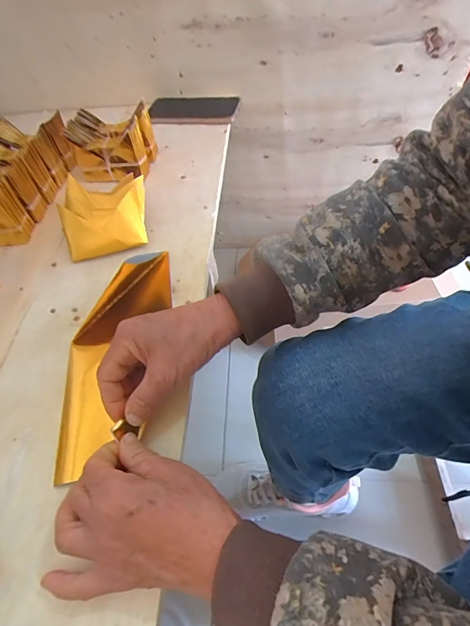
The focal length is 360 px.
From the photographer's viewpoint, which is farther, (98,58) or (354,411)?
(98,58)

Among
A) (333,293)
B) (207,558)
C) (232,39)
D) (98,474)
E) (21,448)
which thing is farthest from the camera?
(232,39)

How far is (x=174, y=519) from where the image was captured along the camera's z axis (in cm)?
22.1

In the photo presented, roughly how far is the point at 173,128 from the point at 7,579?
2.057 ft

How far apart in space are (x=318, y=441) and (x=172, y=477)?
10.9 centimetres

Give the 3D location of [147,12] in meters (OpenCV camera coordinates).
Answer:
(-0.137, -0.470, 0.570)

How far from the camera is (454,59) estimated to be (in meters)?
0.604

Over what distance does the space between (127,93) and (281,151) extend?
0.322 metres

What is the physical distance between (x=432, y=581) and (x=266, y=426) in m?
0.143

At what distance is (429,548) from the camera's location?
56.7 centimetres

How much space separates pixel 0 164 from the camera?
51.0 centimetres

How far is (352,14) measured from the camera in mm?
569

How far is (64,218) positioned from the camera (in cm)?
45.3

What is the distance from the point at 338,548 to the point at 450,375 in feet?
0.535

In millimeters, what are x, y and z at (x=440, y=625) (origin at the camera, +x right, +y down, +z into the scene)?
(93, 141, 165)

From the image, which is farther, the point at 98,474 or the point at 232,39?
the point at 232,39

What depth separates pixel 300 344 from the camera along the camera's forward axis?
294 millimetres

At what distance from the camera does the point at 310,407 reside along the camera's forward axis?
0.883 feet

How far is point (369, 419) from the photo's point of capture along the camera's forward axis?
270 millimetres

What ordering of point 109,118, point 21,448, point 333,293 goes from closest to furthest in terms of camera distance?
point 333,293
point 21,448
point 109,118

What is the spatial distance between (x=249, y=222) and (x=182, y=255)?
55.2 centimetres

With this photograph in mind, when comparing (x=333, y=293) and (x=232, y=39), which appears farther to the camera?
(x=232, y=39)

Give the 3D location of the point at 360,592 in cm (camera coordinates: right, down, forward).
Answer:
(6.0, 13.3, 17.3)
